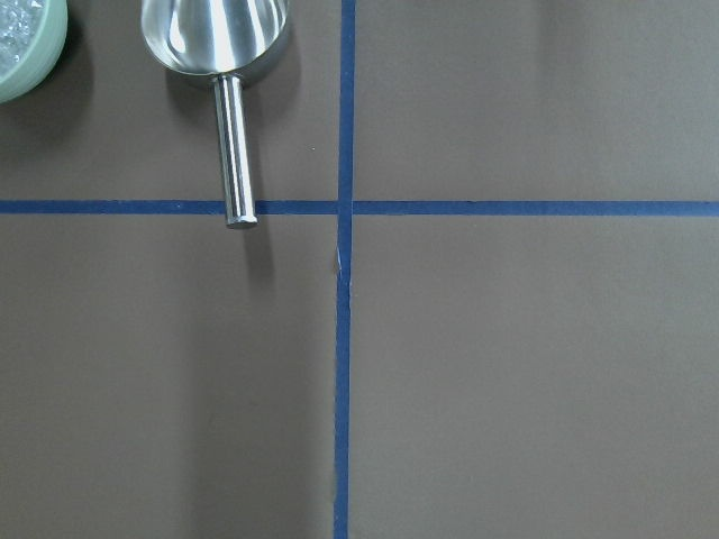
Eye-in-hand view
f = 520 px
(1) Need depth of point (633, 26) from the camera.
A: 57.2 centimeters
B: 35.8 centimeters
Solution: B
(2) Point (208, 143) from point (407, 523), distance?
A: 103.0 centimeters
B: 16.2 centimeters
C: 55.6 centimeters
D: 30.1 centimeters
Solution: D
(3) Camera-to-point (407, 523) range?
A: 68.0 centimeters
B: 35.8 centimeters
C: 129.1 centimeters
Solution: B
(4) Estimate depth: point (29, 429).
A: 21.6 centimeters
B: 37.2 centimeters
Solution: B
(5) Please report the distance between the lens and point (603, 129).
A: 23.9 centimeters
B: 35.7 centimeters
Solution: B
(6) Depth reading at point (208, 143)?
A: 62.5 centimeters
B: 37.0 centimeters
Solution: B
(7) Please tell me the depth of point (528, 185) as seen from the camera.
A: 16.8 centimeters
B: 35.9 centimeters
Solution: B
